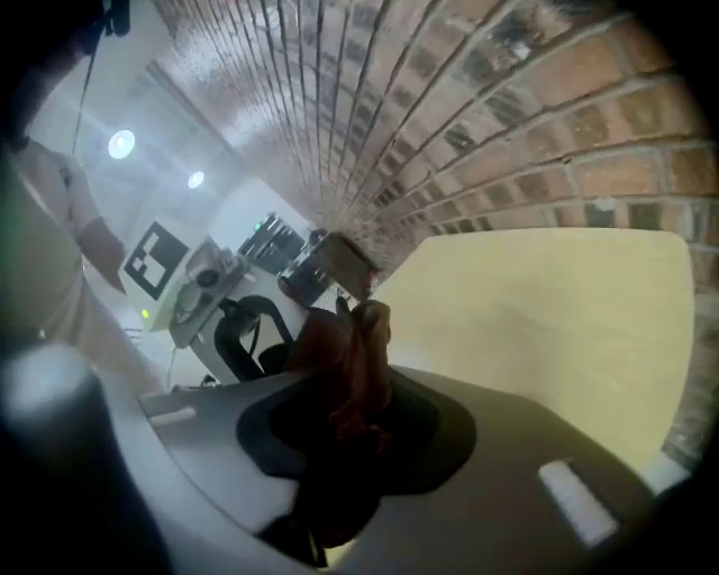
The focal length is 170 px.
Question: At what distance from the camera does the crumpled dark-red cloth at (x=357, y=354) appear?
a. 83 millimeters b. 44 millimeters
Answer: a.

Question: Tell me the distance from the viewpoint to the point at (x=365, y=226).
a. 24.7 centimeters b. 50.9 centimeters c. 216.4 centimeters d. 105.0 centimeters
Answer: d.

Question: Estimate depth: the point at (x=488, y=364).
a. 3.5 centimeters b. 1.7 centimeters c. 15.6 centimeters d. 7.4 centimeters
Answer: c.

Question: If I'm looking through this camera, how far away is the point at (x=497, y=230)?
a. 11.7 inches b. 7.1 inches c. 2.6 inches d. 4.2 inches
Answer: a.

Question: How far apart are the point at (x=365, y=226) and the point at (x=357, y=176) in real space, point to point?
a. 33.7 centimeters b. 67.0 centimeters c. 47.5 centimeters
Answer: c.

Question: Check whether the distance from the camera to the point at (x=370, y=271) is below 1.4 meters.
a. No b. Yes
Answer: a.

